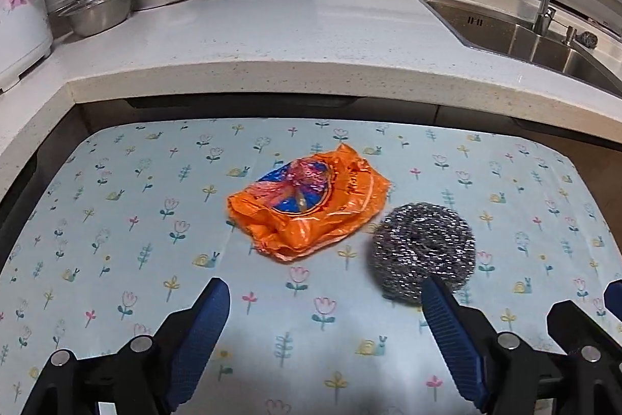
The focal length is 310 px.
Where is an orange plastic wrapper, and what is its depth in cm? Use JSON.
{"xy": [315, 201], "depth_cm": 24.8}
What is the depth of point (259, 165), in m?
0.298
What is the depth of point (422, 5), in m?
0.546
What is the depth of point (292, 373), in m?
0.172
